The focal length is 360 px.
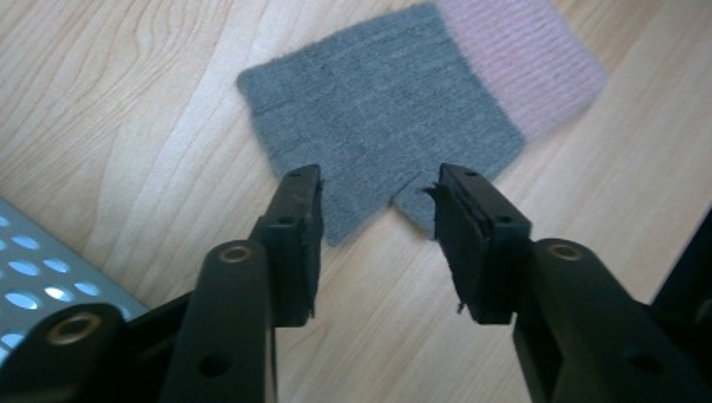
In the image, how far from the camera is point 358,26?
18.0cm

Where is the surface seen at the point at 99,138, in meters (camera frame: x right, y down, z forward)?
(-0.117, -0.029, 0.166)

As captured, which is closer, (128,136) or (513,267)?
(513,267)

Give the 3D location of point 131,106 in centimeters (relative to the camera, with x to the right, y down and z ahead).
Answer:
(-10.4, -4.4, 16.9)

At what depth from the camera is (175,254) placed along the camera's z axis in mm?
164

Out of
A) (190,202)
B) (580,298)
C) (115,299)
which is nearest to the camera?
(580,298)

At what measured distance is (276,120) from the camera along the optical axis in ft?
0.564

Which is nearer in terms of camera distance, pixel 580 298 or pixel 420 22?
pixel 580 298

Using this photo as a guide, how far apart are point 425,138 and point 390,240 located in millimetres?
51

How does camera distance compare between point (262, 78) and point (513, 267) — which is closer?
point (513, 267)

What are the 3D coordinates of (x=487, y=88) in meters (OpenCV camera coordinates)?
(0.066, -0.056, 0.180)

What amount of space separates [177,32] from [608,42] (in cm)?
22.2

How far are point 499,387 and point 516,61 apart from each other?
0.525 ft

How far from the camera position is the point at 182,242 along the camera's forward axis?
0.165 meters

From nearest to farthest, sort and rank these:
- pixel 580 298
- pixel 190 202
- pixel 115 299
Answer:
pixel 580 298, pixel 115 299, pixel 190 202

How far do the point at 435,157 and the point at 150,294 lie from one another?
0.473 feet

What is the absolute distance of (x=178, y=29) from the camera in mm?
174

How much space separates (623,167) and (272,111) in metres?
0.180

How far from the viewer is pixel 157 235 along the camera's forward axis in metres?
0.164

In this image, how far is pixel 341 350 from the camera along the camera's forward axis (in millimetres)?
165

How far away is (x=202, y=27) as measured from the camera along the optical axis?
17.5cm

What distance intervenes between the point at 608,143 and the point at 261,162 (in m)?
0.177

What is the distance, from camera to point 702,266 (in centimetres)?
19.3
